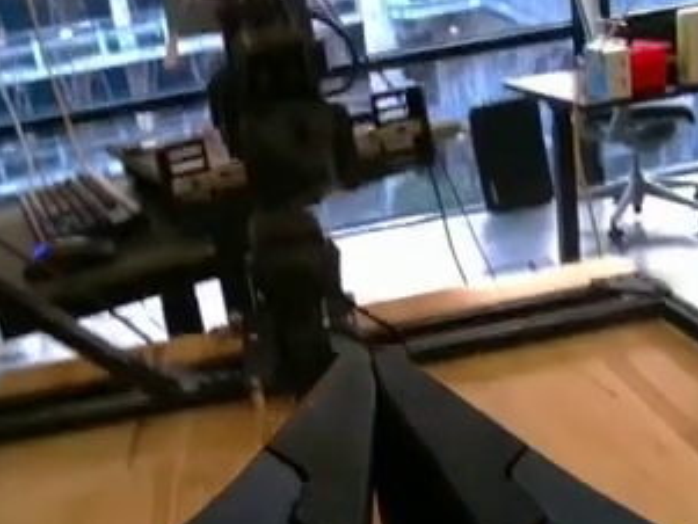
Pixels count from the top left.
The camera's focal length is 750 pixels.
Operator: How far is the spot at pixel (149,40) from the spot at pixel (669,182)?
Options: 8020 mm | 2574 mm | 4543 mm | 1458 mm
Robot: 2574 mm
Operator: please estimate depth for the spot at pixel (669,182)
Options: 2355 mm | 1501 mm | 3693 mm
Robot: 3693 mm
Operator: Can you measure the spot at pixel (673,295) to the spot at pixel (117,253)?
Options: 498 mm | 977 mm | 697 mm | 1369 mm
Robot: 697 mm
Operator: Say which is more distant from the camera: the spot at pixel (488,376) or the spot at pixel (323,112).
Options: the spot at pixel (488,376) | the spot at pixel (323,112)
Robot: the spot at pixel (488,376)
Operator: Which of the spot at pixel (673,295) and the spot at pixel (548,230) is at the greater distance from the camera?
Options: the spot at pixel (548,230) | the spot at pixel (673,295)
Robot: the spot at pixel (548,230)
